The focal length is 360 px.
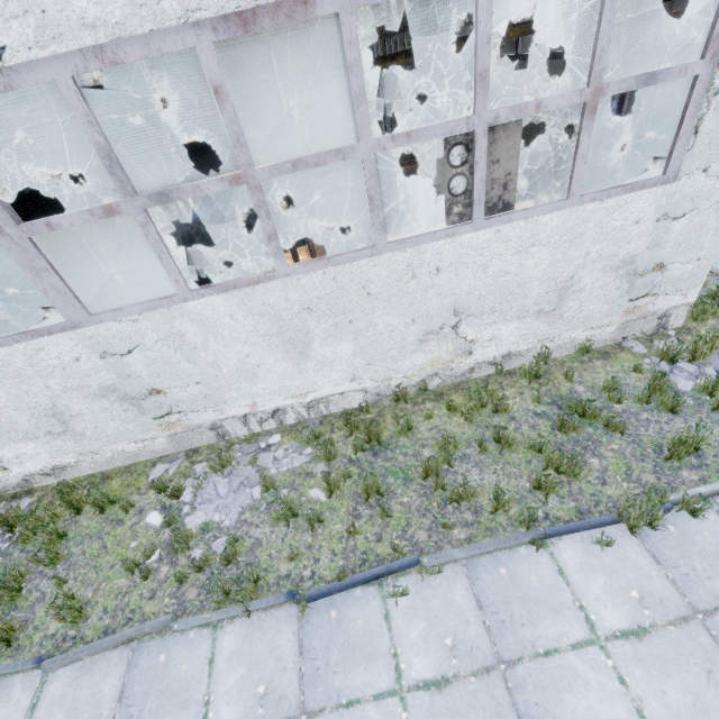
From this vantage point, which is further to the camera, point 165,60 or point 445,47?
point 165,60

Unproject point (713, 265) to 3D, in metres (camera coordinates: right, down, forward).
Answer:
(7.30, -1.93, 7.40)

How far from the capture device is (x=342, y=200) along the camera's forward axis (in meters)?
15.5

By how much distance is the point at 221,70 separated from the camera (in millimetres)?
3377

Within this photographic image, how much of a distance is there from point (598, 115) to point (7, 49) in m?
24.5

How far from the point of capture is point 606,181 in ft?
16.8

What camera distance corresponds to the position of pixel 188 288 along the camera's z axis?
182 inches

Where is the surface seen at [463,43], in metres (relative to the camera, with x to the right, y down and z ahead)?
(1.18, -3.59, 4.08)

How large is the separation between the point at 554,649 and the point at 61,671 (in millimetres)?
5465

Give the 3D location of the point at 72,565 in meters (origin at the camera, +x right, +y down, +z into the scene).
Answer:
(-4.10, 2.94, 5.13)

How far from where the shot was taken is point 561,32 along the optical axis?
47.8 ft

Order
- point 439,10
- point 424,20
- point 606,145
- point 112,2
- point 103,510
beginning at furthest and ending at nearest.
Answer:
point 424,20
point 439,10
point 103,510
point 606,145
point 112,2

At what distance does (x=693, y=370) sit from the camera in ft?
18.5

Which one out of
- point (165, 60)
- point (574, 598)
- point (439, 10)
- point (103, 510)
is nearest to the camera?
point (574, 598)

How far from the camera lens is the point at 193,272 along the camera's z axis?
9828 millimetres

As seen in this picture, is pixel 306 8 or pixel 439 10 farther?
pixel 439 10

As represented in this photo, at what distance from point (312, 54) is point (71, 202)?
872 inches

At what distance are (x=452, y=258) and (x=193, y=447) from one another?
5.36 meters

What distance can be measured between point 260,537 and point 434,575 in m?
2.36

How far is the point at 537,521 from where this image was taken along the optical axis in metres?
4.45

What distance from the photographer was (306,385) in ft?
19.5

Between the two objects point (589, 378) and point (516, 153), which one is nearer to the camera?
point (516, 153)

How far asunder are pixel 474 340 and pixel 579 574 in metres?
3.35
